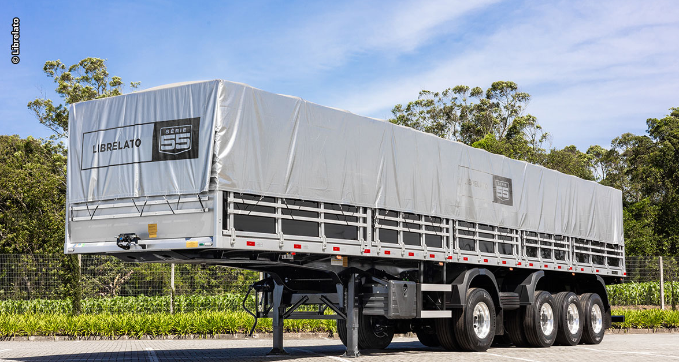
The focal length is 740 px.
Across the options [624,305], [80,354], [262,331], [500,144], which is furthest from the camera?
[500,144]

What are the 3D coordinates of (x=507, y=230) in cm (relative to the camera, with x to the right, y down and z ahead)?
(337, 100, 1475)

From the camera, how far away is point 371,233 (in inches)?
449

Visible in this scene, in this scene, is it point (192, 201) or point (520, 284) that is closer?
point (192, 201)

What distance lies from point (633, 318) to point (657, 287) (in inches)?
146

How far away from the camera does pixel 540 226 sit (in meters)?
15.7

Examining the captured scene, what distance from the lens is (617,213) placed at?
18.9m

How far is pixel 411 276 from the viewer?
1285cm

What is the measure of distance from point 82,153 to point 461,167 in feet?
22.2

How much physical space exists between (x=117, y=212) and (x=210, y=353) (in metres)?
3.69

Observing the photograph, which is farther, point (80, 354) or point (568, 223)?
point (568, 223)

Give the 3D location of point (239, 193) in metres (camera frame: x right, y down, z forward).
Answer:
(-1.29, 0.16, 9.53)

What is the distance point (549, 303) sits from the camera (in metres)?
15.5

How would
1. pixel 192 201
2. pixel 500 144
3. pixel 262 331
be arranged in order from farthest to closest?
pixel 500 144
pixel 262 331
pixel 192 201

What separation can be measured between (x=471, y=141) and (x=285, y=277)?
4802cm

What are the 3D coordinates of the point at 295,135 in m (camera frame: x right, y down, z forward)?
(-0.63, -0.65, 10.52)

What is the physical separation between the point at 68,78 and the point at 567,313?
33.2 metres

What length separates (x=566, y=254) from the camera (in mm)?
16506

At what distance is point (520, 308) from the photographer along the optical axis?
1495 centimetres

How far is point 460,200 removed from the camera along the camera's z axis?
534 inches

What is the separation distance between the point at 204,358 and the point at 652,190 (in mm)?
36151

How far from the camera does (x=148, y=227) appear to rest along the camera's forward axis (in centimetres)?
987

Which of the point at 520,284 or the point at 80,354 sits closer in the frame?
the point at 80,354
